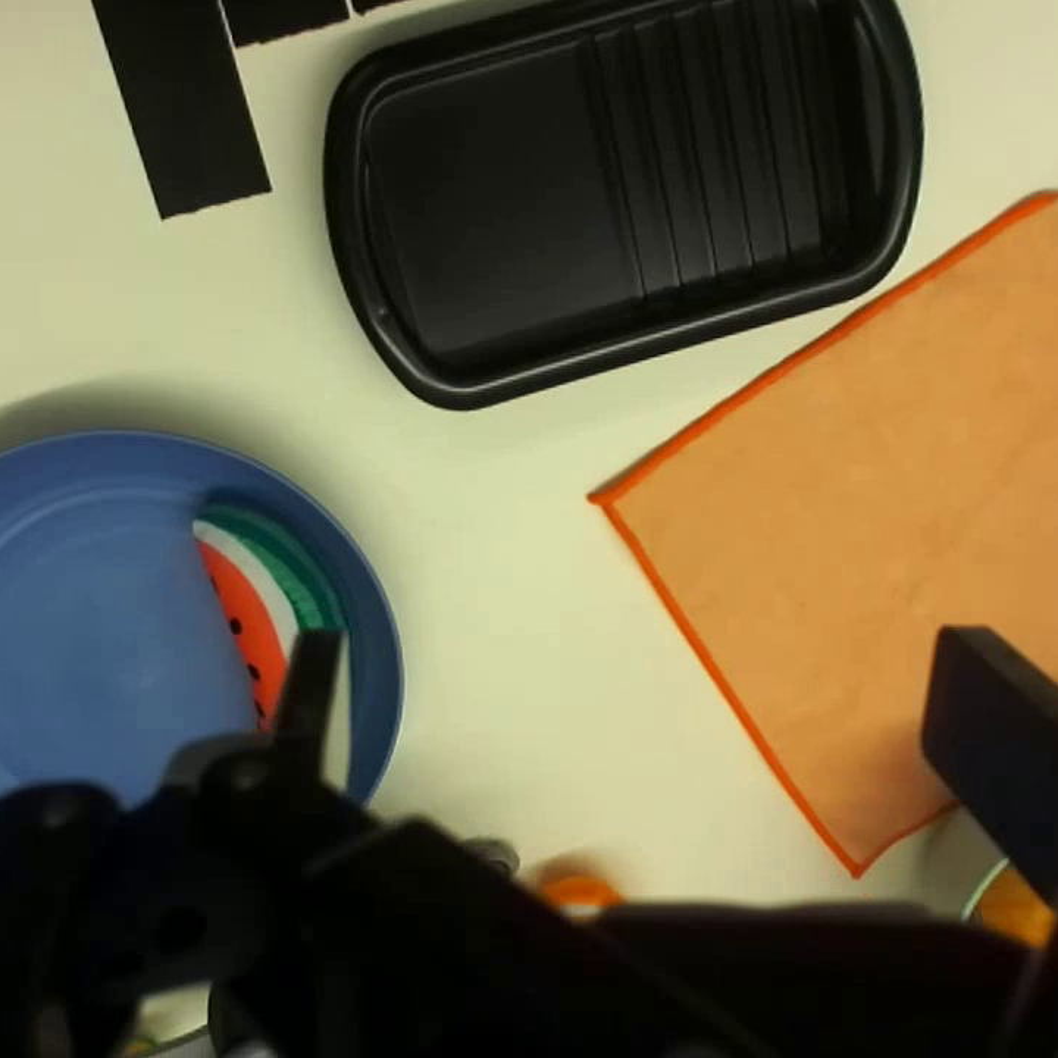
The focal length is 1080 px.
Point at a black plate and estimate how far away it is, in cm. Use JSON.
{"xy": [507, 206], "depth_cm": 47.8}
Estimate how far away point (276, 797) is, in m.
0.112
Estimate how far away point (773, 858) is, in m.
0.604
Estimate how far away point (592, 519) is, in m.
0.531
